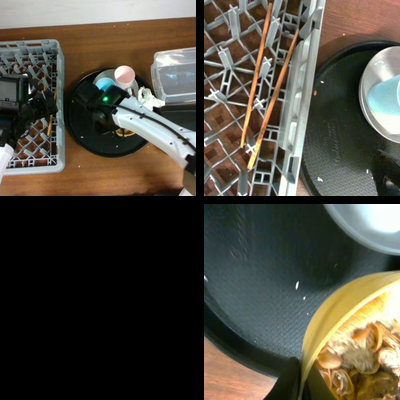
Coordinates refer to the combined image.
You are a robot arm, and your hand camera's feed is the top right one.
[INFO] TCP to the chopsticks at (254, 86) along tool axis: 18.4cm
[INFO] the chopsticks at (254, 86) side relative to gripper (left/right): left
